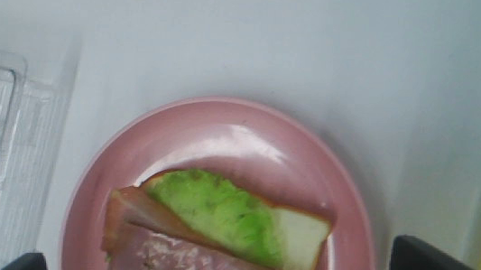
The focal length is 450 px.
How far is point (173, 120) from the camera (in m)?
0.303
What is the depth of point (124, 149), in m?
0.309
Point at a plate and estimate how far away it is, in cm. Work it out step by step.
Pixel: (241, 139)
Endpoints: (62, 245), (372, 245)
Size in the image = 372 - 62 = 310 px
Actual size ≈ 19.9 cm
Distance = focal length * actual size / size in the image = 450 * 19.9 / 310 = 28.9 cm
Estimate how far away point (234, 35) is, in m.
0.316
